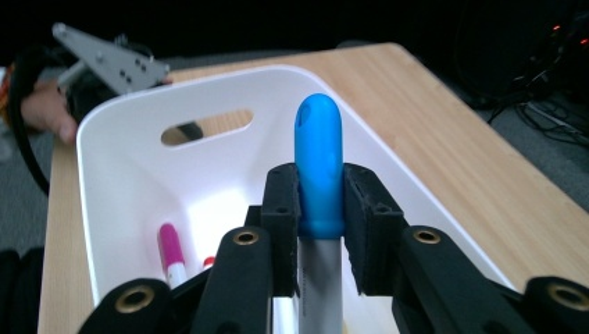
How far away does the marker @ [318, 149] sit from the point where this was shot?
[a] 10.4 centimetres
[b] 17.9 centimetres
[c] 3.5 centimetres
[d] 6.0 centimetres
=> a
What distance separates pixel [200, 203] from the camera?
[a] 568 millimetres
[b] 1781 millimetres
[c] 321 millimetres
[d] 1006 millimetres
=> c
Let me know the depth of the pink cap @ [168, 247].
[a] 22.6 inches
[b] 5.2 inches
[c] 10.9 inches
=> c
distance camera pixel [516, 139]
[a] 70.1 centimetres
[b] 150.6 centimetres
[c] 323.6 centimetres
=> b
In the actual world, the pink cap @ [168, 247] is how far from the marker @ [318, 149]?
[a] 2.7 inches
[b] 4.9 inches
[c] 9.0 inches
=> c
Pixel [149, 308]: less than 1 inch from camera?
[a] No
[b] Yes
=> a
